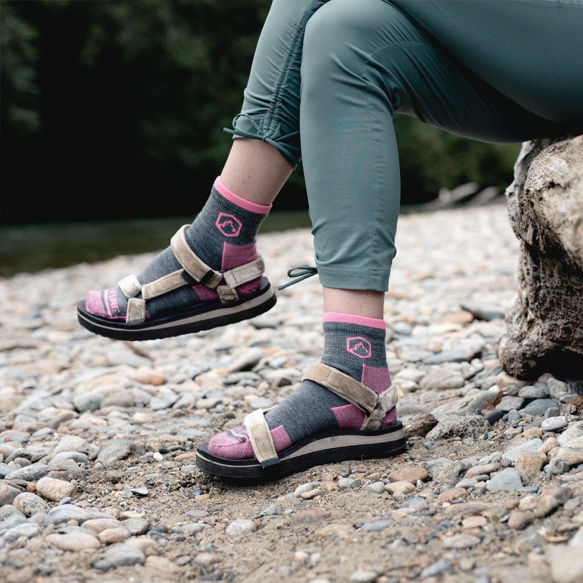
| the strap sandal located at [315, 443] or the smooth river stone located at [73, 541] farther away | strap sandal |
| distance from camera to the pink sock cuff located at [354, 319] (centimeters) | 122.6 |
